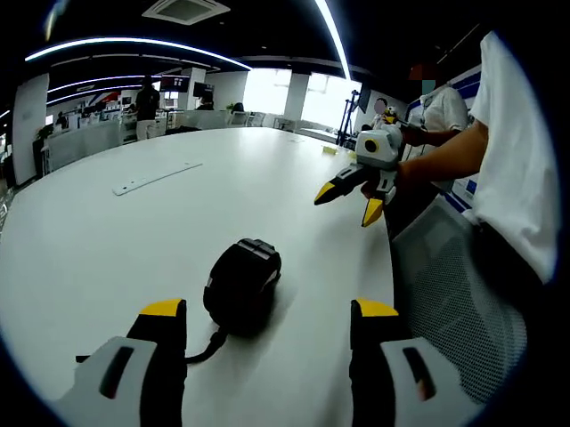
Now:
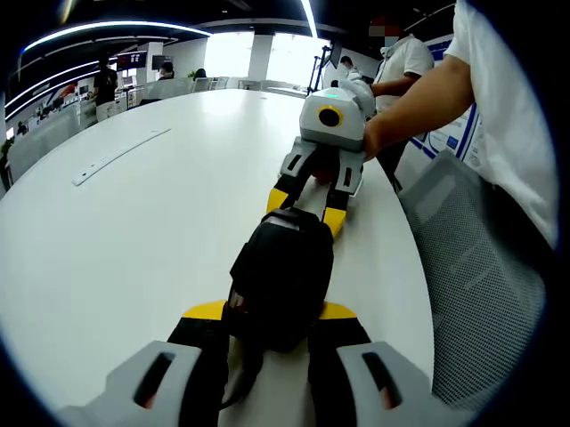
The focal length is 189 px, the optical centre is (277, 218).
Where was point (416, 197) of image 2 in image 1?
[407, 242]
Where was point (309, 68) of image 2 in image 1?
[340, 111]
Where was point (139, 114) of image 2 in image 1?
[179, 141]
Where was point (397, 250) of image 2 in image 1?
[370, 288]
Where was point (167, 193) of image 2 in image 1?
[191, 219]
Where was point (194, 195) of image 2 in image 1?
[210, 224]
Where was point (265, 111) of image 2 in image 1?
[289, 156]
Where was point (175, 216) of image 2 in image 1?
[193, 236]
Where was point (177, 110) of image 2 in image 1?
[211, 145]
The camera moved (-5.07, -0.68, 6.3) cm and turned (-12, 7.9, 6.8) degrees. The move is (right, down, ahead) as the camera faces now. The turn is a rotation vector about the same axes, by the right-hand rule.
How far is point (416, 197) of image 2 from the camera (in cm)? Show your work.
In image 1: (407, 242)
Lens distortion: too large to triangulate
Estimated depth ≈ 30.2 cm
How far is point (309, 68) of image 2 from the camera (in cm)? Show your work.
In image 1: (340, 111)
Lens distortion: too large to triangulate
Estimated depth ≈ 391.3 cm
